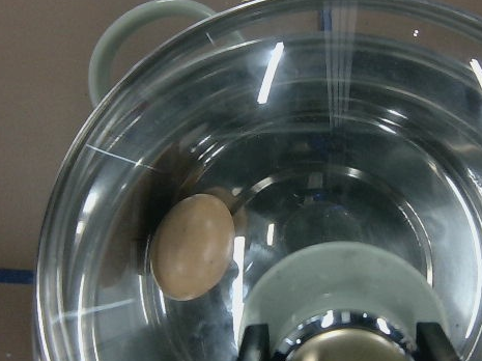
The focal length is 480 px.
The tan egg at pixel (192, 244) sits 0.245 meters from the camera.
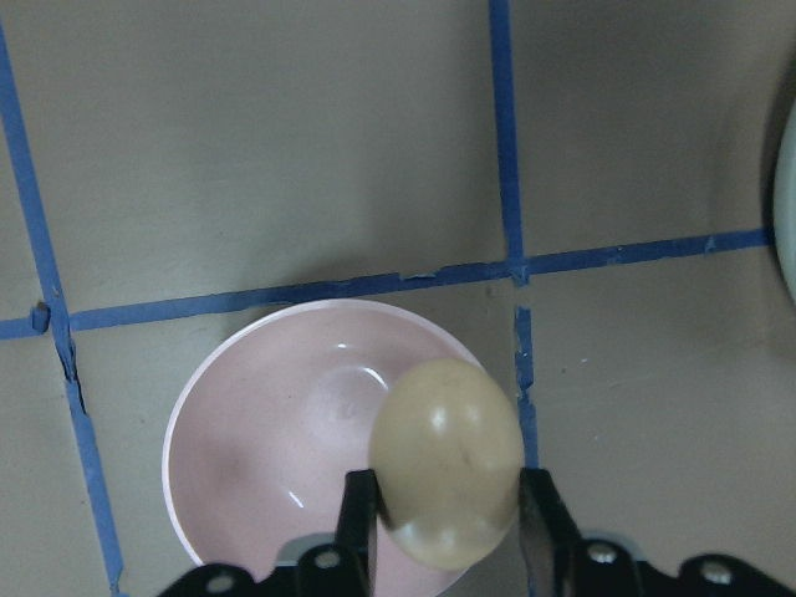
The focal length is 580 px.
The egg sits 0.139 meters from the camera.
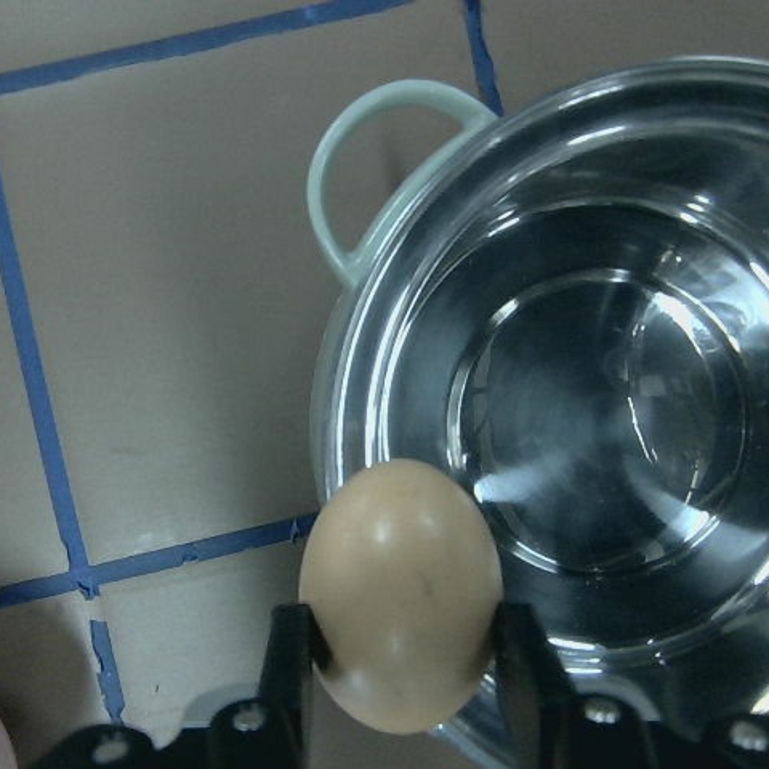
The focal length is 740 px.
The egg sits 0.141 meters from the camera.
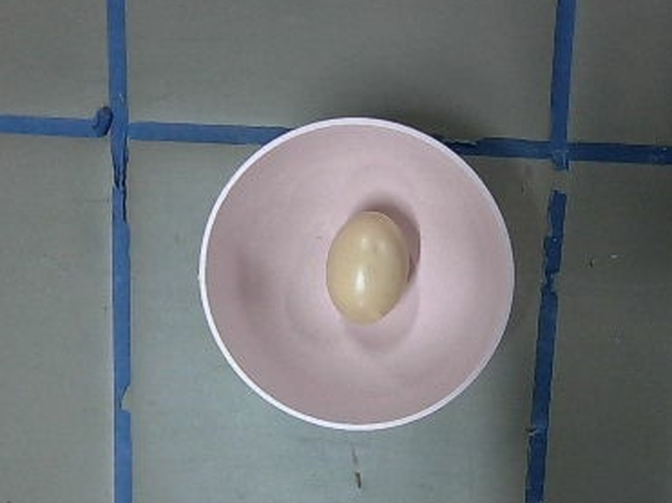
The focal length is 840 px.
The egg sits 0.426 meters from the camera.
